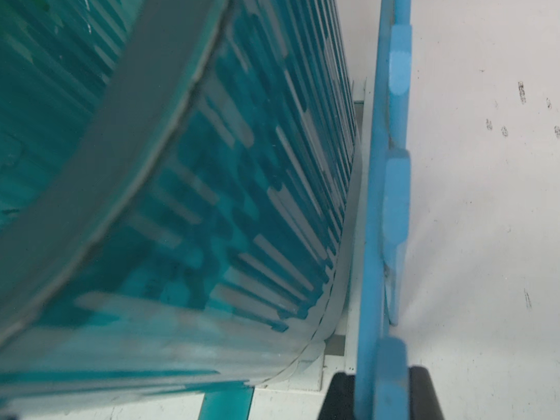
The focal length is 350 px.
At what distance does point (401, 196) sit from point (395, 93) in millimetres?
23

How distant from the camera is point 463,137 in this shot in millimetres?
255

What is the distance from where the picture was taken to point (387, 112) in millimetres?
85

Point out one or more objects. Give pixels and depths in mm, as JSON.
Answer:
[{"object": "blue side panel", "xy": [389, 129], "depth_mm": 85}]

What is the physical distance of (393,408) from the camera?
61 mm

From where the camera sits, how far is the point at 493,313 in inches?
8.21

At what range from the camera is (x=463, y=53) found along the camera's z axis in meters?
0.284

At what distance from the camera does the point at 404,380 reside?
0.062 metres

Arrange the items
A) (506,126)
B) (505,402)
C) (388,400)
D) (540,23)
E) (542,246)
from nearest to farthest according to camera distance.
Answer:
(388,400), (505,402), (542,246), (506,126), (540,23)

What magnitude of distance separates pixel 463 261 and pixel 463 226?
0.077 ft

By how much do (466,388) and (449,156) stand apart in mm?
150

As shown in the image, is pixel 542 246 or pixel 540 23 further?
pixel 540 23

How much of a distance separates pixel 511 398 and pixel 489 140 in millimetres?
167

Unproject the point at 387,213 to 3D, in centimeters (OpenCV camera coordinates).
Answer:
(2.4, 0.1, 7.4)

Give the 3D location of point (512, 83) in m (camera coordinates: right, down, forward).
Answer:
(0.199, -0.101, 0.261)

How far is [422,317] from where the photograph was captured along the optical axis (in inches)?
8.59

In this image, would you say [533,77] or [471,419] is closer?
[471,419]

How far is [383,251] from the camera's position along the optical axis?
0.079m
